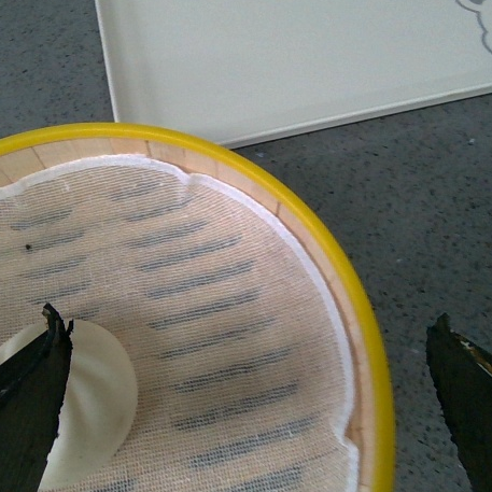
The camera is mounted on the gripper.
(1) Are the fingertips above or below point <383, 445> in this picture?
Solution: above
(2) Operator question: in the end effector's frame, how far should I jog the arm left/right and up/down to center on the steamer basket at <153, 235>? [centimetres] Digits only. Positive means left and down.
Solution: (3.4, 2.8)
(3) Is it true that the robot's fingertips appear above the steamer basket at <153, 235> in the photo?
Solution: no
